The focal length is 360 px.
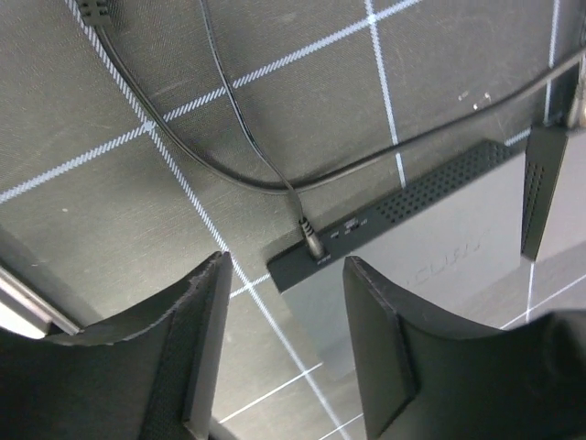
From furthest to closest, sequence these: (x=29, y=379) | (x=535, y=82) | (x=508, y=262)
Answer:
(x=508, y=262) > (x=535, y=82) > (x=29, y=379)

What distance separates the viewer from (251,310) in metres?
0.217

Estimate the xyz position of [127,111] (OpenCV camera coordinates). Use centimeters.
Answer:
(-6.6, -4.4, 14.2)

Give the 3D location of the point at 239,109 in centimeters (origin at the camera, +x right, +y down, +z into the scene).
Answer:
(-2.4, -4.9, 15.7)

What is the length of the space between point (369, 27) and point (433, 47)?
3.9 centimetres

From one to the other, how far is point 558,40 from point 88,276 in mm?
281

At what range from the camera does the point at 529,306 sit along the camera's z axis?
1.117 ft

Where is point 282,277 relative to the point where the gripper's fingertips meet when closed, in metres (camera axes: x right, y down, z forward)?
(-0.003, 0.011, 0.044)

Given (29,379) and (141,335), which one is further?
(141,335)

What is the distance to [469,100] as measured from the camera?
20.0 cm

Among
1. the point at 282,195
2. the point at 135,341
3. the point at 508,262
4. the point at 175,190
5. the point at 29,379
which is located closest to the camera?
the point at 29,379

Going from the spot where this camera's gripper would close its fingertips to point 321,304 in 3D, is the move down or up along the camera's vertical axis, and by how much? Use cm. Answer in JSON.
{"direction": "down", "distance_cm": 2.8}

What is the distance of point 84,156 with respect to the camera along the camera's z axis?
0.144m

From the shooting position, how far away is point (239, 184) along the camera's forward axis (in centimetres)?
17.4

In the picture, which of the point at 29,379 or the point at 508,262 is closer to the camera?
the point at 29,379

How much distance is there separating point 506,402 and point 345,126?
0.153 meters

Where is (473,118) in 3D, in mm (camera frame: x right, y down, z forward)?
(104, -60, 206)

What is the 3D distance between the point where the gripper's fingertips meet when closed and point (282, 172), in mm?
53

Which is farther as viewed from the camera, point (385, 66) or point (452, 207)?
point (452, 207)

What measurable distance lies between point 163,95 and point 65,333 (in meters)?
0.130

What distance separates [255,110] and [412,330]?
12.1 cm

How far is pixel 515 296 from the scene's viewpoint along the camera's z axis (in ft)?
1.054

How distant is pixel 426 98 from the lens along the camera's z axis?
18.9cm

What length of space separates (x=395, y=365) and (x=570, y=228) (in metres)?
0.251

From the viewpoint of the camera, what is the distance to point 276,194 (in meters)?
0.182

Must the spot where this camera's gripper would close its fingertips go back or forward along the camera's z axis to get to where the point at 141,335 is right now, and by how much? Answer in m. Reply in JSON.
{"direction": "back", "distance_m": 0.079}

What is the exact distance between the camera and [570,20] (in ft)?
0.650
